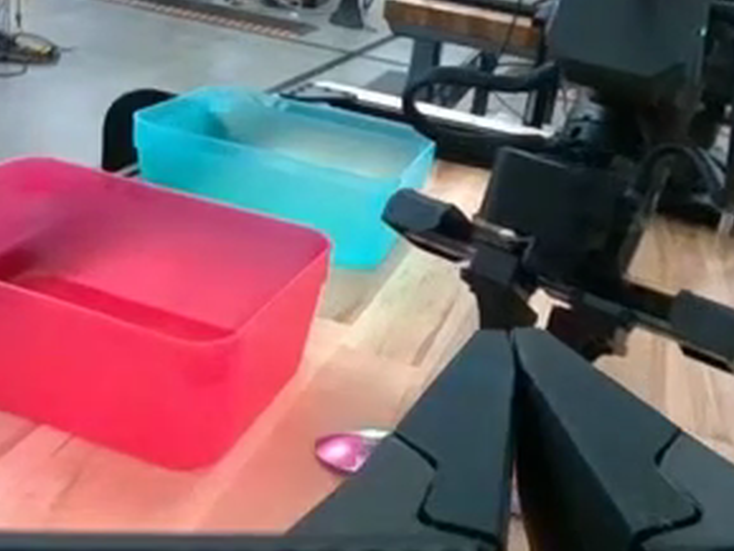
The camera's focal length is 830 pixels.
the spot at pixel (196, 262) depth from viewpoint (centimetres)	44.6
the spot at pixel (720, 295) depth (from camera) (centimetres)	57.4
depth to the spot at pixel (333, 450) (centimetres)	37.1
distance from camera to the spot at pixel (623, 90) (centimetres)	31.6
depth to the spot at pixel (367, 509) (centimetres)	6.2
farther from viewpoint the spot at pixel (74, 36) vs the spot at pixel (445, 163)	spot at pixel (74, 36)
